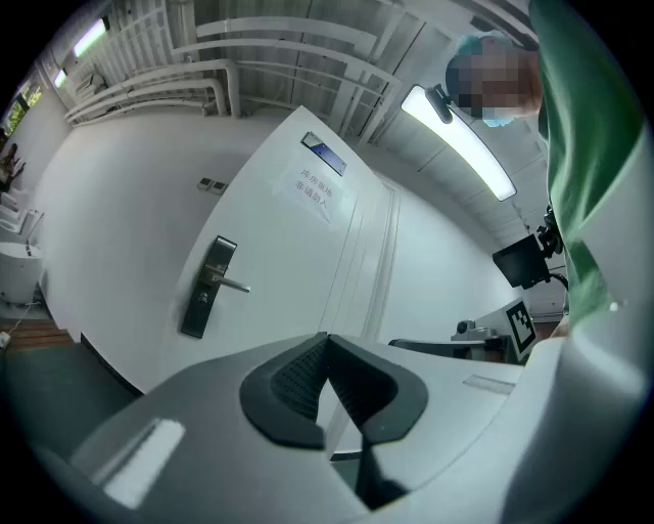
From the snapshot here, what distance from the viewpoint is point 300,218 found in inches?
24.89

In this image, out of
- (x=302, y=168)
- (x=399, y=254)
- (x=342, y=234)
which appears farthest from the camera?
(x=399, y=254)

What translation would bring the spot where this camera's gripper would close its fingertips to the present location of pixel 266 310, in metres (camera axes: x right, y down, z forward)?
(-0.228, 0.133, 0.419)

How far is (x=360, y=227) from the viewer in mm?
862

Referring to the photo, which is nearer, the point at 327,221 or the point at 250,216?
the point at 250,216

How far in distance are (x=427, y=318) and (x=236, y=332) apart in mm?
1187

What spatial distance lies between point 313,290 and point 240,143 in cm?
115.8

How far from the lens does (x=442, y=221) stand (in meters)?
1.259

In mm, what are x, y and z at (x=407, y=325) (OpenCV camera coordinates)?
(538, 441, 912)

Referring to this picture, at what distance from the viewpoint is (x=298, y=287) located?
0.614 m

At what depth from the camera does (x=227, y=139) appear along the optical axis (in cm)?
86.6

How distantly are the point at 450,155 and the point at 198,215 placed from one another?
2009 mm

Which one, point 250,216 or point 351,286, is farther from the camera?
point 351,286

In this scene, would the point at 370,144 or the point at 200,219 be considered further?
the point at 370,144

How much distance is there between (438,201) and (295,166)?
1478 mm

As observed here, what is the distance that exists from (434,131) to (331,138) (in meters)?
0.705

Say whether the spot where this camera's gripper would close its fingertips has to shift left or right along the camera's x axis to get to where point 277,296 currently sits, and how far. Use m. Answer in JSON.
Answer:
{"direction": "left", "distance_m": 0.192}

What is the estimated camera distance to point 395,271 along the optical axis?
3.172 feet

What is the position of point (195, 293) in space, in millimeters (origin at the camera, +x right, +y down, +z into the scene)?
(-399, 102, 383)

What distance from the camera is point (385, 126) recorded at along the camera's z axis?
1031mm

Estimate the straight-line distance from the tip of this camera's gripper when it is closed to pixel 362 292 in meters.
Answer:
0.773

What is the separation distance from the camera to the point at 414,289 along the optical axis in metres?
0.985

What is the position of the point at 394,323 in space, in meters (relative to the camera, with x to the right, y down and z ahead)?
(0.435, 0.407, 0.888)

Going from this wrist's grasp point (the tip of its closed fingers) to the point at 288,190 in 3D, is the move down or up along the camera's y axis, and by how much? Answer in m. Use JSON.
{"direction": "up", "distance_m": 0.340}

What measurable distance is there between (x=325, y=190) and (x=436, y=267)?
1.061 meters

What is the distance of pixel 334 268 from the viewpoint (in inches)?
28.78

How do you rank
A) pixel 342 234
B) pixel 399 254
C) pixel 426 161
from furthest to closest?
pixel 426 161
pixel 399 254
pixel 342 234
